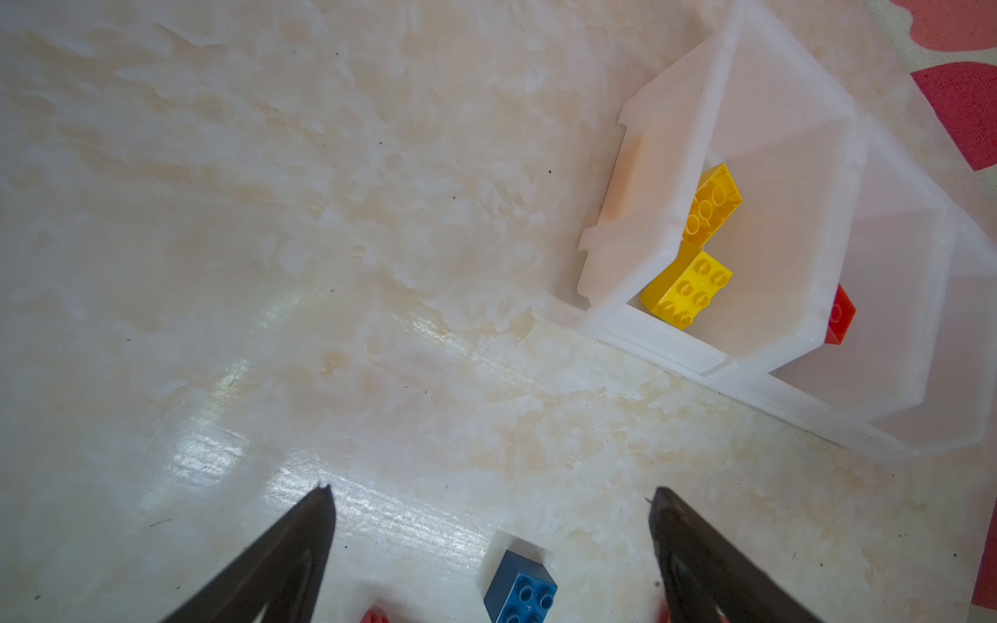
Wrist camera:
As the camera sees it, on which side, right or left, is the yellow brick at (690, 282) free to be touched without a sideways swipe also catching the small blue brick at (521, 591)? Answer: right
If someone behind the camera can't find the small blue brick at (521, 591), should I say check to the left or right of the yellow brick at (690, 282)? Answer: left
